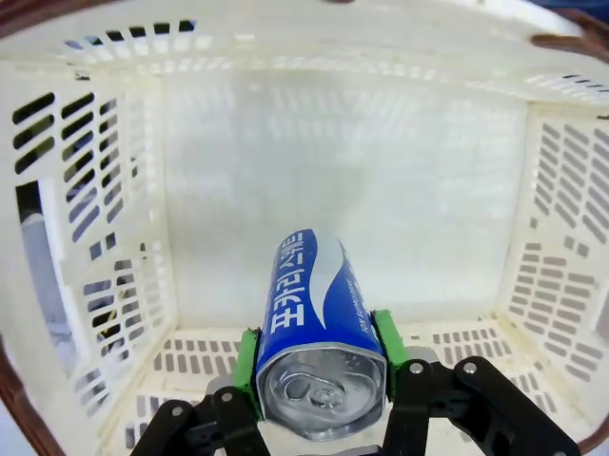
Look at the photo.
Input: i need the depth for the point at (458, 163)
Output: 28.4 centimetres
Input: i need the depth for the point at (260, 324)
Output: 32.6 centimetres
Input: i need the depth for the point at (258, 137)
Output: 26.6 centimetres
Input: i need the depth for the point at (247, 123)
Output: 26.1 centimetres
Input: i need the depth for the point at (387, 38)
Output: 13.2 centimetres
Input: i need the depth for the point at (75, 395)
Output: 15.5 centimetres
